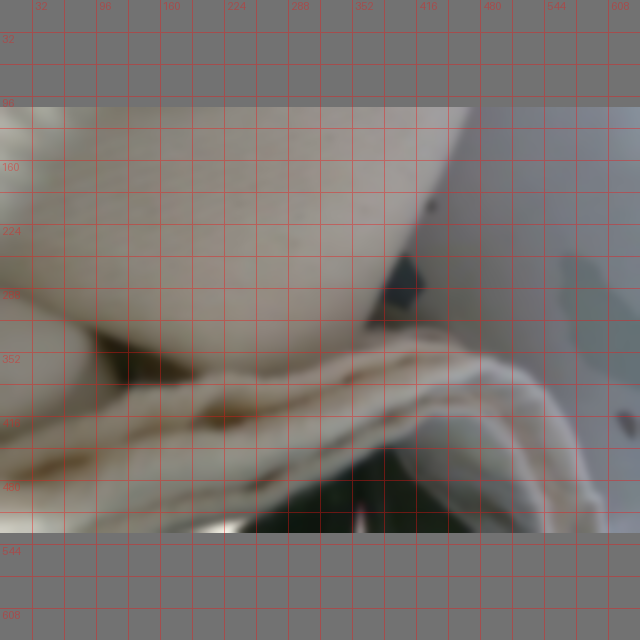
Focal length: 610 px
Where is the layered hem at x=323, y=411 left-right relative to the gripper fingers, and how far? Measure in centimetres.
0.4 centimeters left.
